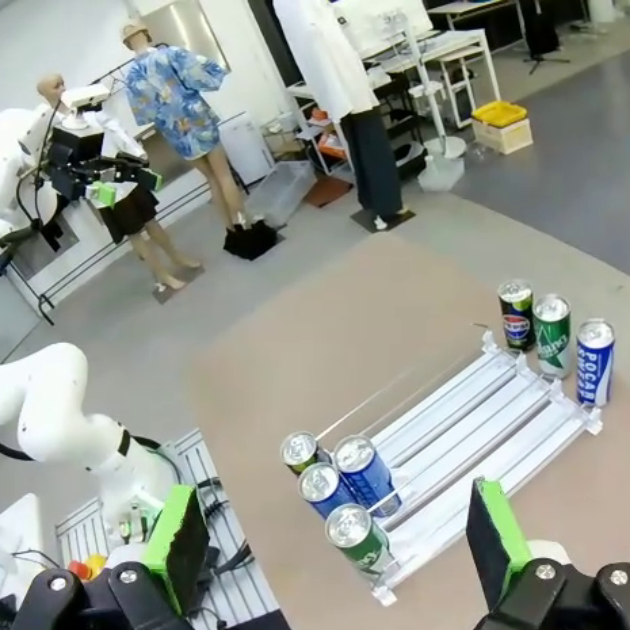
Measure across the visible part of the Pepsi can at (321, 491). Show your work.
Real span ≈ 4.8 cm
Edges: (308, 500), (342, 478)
Span in pixels = √((342 - 308)² + (500 - 478)²) = 40 px
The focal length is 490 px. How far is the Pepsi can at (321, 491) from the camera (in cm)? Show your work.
Depth = focal length · real span / span in pixels = 490 · 4.8 / 40 = 58.8 cm
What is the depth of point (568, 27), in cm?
478.2
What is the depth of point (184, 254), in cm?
359.7
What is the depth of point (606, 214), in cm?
223.1
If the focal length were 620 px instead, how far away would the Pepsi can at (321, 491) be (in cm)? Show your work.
Depth = focal length · real span / span in pixels = 620 · 4.8 / 40 = 74.4 cm
